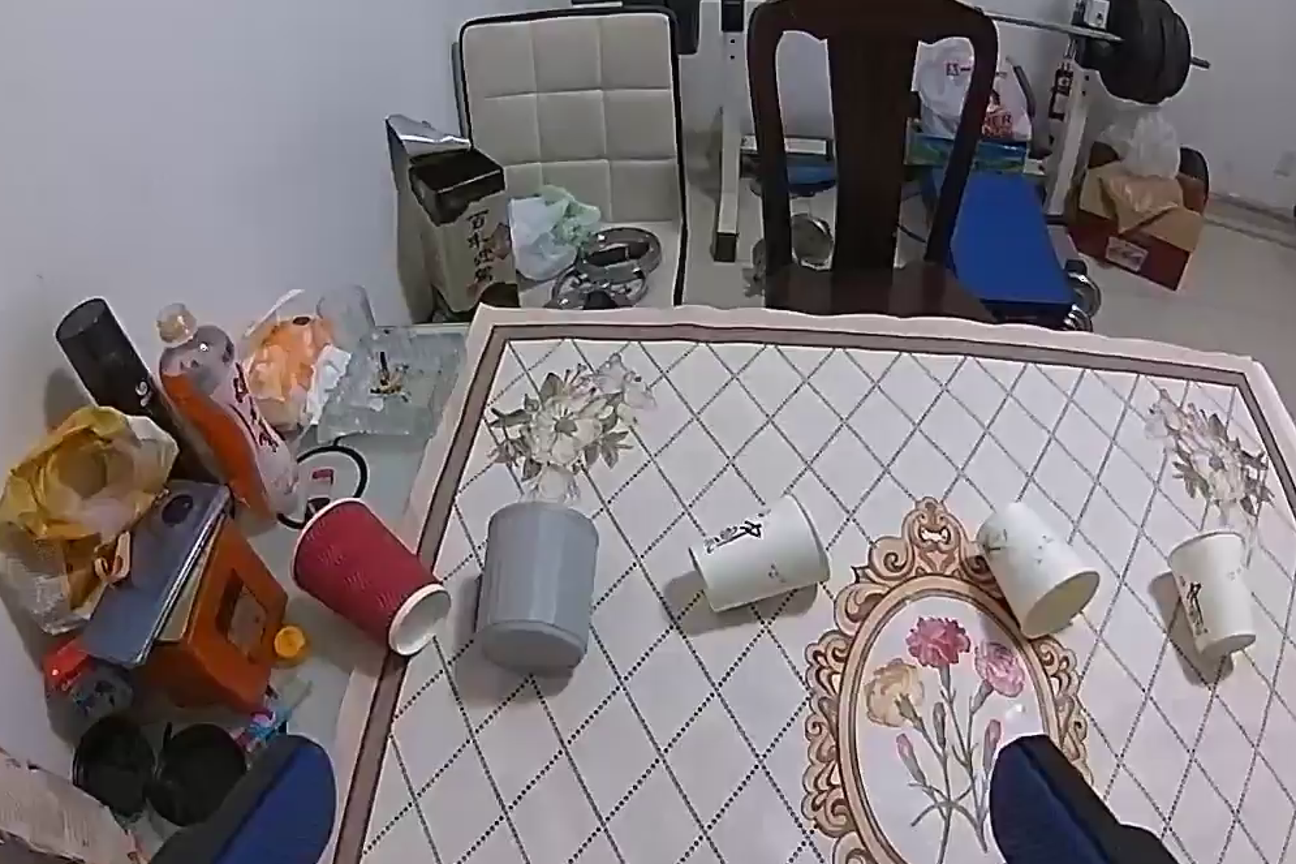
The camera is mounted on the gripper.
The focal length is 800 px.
(1) If the arm is centered on the white mug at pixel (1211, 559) and needs to be centered on the red ribbed cup at pixel (351, 559), does it move left or right in the camera view?
Solution: left
(2) The arm must reach the white mug, starting from the grey cup at pixel (538, 547); which direction across the image is that, left or right?
Solution: right
(3) Should a gripper that must stay clear of the red ribbed cup at pixel (351, 559) avoid moving right from the white paper cup at pixel (1045, 584), as seen by the camera?
Solution: no
